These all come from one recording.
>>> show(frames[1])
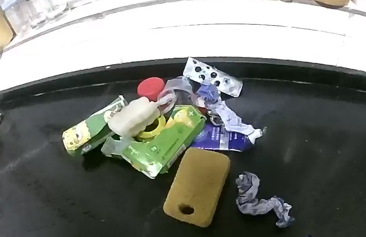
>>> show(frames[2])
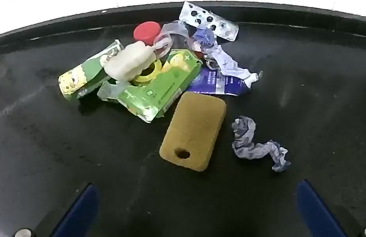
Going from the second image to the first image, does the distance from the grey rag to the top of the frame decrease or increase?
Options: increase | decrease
increase
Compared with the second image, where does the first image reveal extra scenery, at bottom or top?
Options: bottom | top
top
